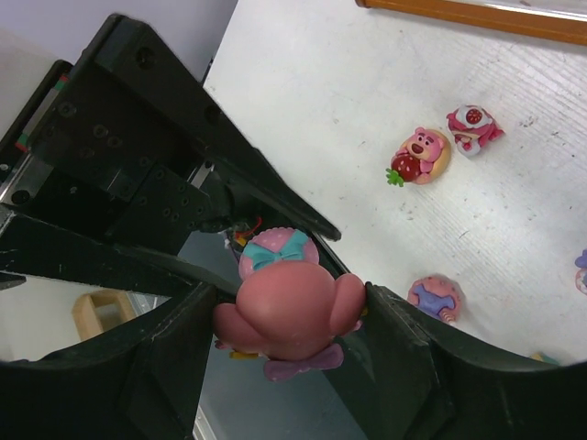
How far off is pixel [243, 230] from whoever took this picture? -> 585 mm
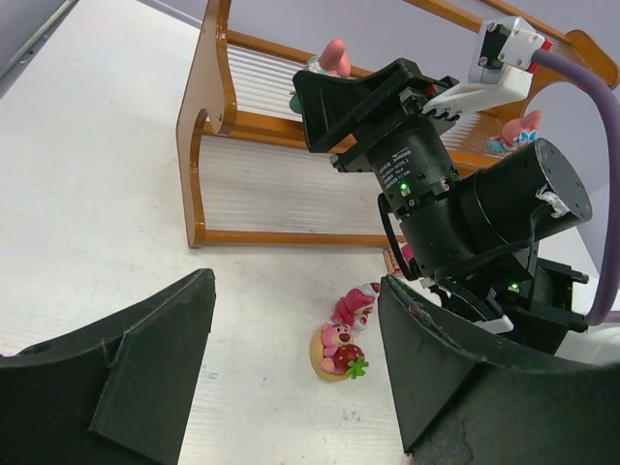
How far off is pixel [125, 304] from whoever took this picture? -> 367 mm
